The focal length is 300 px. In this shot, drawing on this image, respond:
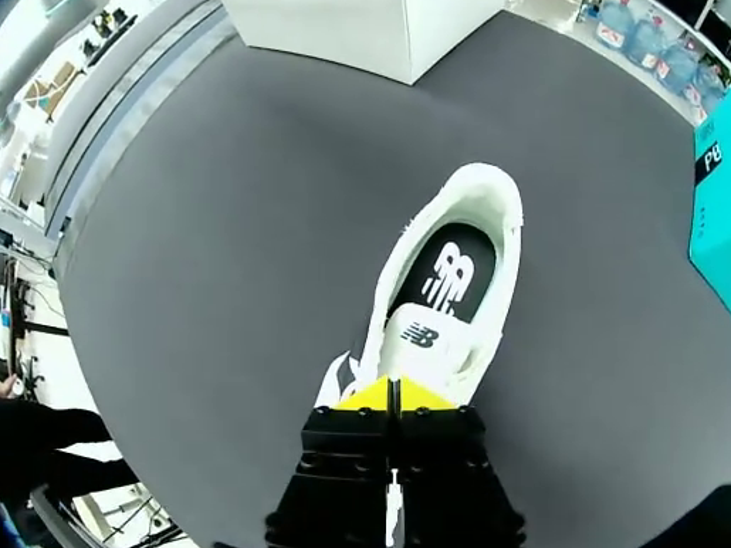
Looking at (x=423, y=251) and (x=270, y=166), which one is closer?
(x=423, y=251)

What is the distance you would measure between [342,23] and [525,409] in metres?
0.453

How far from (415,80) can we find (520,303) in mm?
284

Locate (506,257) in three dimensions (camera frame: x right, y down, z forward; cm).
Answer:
(8.7, -1.0, 17.0)

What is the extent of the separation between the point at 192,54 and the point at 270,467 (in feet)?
2.657

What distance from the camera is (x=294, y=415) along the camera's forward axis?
0.253 meters

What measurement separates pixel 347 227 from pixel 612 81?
0.462m

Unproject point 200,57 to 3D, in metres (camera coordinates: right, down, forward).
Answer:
(-0.381, -0.468, 0.453)

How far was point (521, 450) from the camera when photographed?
204 millimetres

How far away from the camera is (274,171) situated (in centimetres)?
31.7

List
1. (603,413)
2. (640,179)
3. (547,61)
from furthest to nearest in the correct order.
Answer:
(547,61) → (640,179) → (603,413)

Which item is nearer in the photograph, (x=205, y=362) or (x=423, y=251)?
(x=423, y=251)

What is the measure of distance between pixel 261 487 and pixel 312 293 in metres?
0.218

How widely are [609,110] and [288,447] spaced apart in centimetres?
56.0

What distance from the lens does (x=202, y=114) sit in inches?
15.08

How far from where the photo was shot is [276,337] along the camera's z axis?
27.3 cm

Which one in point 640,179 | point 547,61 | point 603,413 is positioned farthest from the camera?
point 547,61

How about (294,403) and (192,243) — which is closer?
(294,403)

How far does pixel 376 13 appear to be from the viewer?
22.2cm

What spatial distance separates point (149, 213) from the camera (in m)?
0.356

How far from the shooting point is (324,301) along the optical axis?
0.271 meters

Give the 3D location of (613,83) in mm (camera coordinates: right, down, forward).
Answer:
(369, -295, 261)

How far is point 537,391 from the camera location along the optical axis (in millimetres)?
214
